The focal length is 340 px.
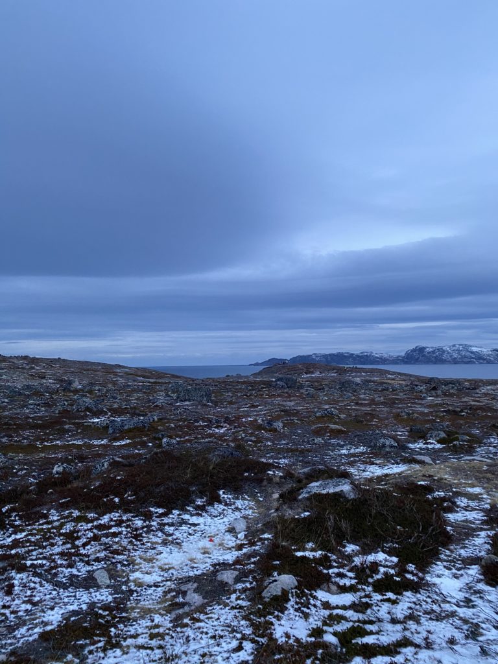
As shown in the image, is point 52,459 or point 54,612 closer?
point 54,612

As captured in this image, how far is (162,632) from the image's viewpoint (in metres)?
7.92

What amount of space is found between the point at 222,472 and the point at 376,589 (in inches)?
416

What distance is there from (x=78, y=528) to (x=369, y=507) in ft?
36.8

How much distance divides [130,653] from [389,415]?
133ft

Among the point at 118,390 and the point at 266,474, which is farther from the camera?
the point at 118,390

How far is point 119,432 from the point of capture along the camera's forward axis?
32.4m

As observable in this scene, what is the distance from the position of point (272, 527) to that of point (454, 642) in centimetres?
689

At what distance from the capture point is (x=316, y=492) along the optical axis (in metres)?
15.1

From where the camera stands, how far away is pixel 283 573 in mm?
9977

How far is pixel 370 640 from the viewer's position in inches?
292

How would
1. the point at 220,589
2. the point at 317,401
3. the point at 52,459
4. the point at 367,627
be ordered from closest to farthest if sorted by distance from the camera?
the point at 367,627, the point at 220,589, the point at 52,459, the point at 317,401

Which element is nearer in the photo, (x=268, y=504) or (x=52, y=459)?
(x=268, y=504)

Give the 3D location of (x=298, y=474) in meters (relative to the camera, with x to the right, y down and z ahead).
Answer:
(2.82, 8.09, 19.44)

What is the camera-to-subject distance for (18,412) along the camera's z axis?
39.9 meters

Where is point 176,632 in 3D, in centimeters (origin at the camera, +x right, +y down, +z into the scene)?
(-168, 693, 789)

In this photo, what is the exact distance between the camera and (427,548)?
11016 millimetres

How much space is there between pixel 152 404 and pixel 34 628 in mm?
43104

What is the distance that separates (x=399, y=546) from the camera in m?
11.3

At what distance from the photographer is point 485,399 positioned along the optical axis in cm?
5903

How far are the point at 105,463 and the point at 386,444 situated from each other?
19.9m

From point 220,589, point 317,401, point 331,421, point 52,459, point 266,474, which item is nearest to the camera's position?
point 220,589

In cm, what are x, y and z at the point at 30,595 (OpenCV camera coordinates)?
(-588, 710, 922)
